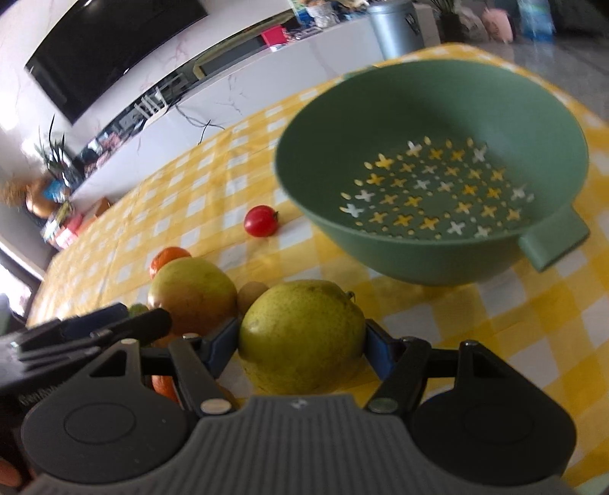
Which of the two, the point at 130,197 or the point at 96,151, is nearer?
the point at 130,197

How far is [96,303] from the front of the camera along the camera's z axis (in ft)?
1.091

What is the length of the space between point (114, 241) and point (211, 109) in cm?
132.5

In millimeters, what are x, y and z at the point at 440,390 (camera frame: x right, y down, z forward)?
(70, 68, 120)

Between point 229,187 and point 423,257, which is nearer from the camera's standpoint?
point 423,257

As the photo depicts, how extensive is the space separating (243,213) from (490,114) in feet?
0.828

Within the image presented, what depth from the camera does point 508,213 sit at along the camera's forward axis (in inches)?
6.47

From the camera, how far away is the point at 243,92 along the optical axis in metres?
1.396

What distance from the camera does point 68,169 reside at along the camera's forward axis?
63.46 inches

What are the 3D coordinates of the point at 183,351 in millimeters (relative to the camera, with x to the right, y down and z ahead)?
(-38, 31, 84)

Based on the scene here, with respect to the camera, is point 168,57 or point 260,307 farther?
point 168,57

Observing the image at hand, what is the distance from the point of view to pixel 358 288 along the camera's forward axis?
0.187 meters

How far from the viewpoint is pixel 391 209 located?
8.35 inches

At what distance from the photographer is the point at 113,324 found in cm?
13.0

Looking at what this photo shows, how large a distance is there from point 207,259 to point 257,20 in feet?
5.645

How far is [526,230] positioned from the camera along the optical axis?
0.078 metres

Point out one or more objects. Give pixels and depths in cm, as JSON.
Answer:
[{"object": "bowl", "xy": [380, 251], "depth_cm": 11.3}, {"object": "yellow-green pear", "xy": [301, 338], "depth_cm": 10.7}]
